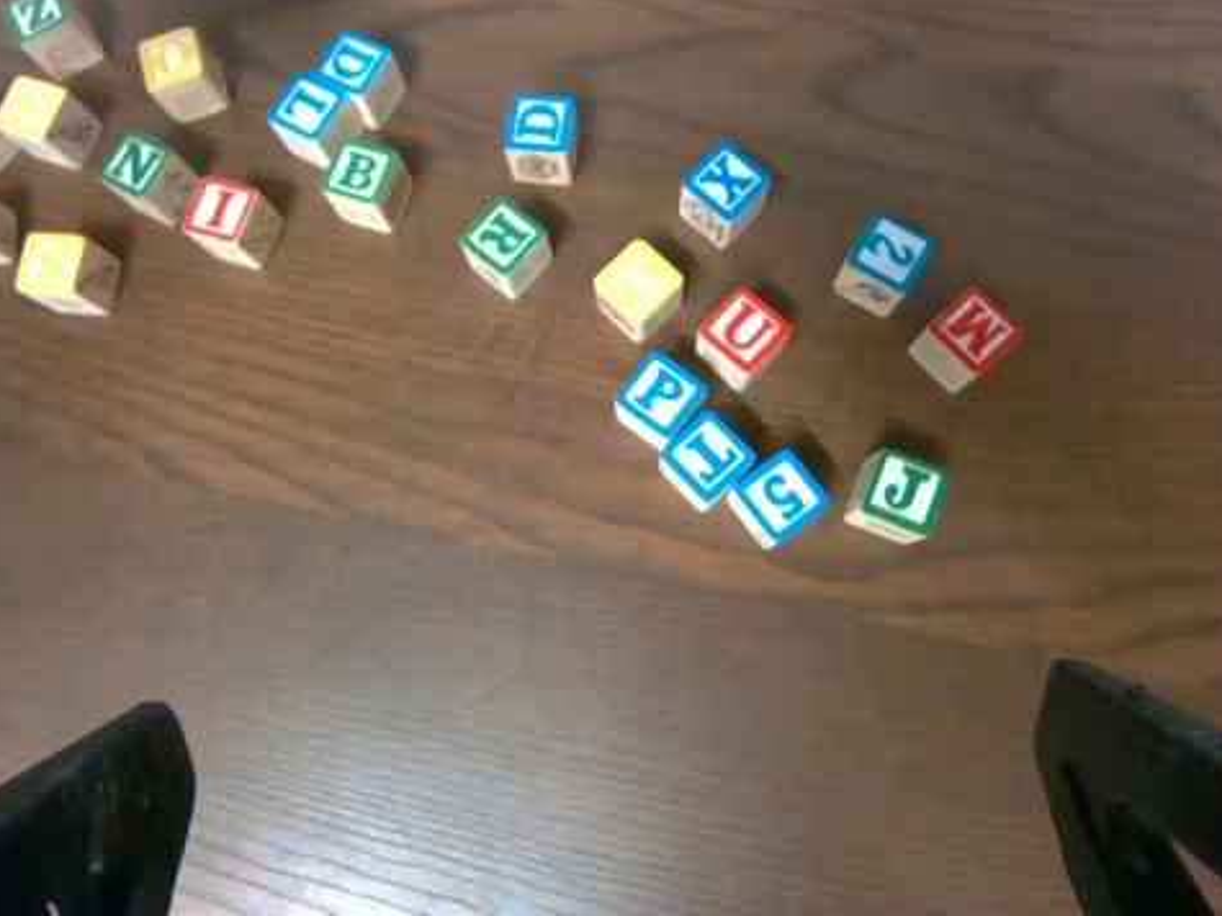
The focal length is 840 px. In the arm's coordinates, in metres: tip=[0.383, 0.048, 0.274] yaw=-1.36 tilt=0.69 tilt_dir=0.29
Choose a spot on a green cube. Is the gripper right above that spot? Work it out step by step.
Green cube: pixel (896, 500)
Going straight down, the gripper lands at: (630, 693)
Error right in the image: about 0.111 m
Error up in the image: about 0.079 m
Image right, in the arm's axes = (cos(yaw), sin(yaw)) = (cos(-1.36), sin(-1.36)) = (0.209, -0.978)
Image up, in the arm's axes = (-sin(yaw), cos(yaw)) = (0.978, 0.209)
Move = error right * image right + error up * image up = 0.111 * (0.209, -0.978) + 0.079 * (0.978, 0.209) = (0.100, -0.092) m
Goal = tip + move = (0.383, 0.048) + (0.100, -0.092) = (0.483, -0.044) m
Distance to move = sqrt(0.100^2 + (-0.092)^2) = 0.136 m
Lined up (within 0.02 m)? 0.136 >= 0.02, so no
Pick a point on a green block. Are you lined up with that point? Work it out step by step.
Green block: pixel (502, 235)
Going straight down, the gripper lands at: (630, 693)
Error right in the image: about -0.057 m
Error up in the image: about 0.201 m
Image right, in the arm's axes = (cos(yaw), sin(yaw)) = (cos(-1.36), sin(-1.36)) = (0.209, -0.978)
Image up, in the arm's axes = (-sin(yaw), cos(yaw)) = (0.978, 0.209)
Move = error right * image right + error up * image up = -0.057 * (0.209, -0.978) + 0.201 * (0.978, 0.209) = (0.185, 0.098) m
Goal = tip + move = (0.383, 0.048) + (0.185, 0.098) = (0.568, 0.146) m
Distance to move = sqrt(0.185^2 + 0.098^2) = 0.209 m
Lined up (within 0.02 m)? 0.209 >= 0.02, so no
